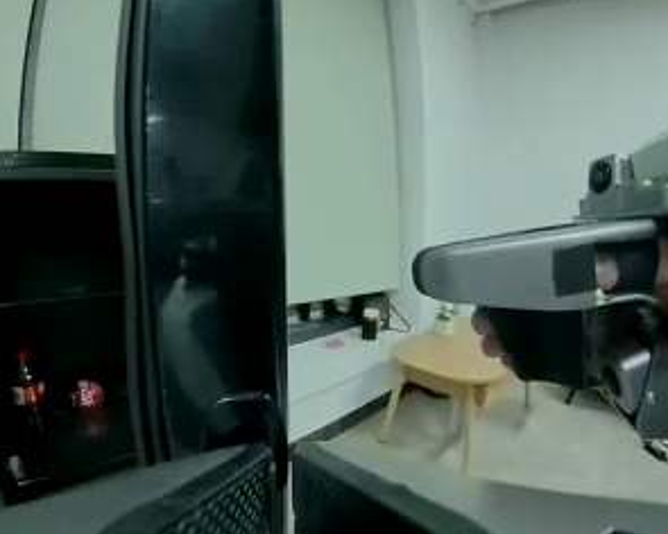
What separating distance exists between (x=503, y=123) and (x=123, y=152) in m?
2.912

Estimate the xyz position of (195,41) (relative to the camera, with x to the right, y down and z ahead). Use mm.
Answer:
(-42, -73, 93)

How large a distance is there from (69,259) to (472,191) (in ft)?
7.825

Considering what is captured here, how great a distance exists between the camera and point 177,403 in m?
0.098

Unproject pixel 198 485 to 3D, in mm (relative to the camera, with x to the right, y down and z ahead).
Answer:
(-32, 55, 71)

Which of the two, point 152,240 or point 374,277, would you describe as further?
point 374,277

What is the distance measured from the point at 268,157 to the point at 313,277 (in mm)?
1406

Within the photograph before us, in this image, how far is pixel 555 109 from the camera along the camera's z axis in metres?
2.230

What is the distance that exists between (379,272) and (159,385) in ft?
5.800

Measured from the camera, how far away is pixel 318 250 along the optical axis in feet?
4.962

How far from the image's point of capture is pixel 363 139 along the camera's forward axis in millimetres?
1690

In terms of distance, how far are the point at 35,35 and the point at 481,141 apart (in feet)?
8.588

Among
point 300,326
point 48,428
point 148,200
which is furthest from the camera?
point 300,326

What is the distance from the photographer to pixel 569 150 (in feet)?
7.279

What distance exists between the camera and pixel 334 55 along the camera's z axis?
5.000 ft

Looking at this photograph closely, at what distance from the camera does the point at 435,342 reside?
1.510m

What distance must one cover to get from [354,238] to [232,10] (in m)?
1.592

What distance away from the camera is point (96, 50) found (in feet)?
2.637

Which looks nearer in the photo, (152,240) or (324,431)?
(152,240)

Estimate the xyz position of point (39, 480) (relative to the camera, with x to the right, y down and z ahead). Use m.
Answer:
(-0.425, 0.323, 0.338)

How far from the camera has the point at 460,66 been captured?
7.089 ft

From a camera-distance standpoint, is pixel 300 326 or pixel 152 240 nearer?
pixel 152 240

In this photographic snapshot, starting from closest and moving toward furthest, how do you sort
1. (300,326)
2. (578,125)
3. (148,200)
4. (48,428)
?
(148,200) < (48,428) < (300,326) < (578,125)
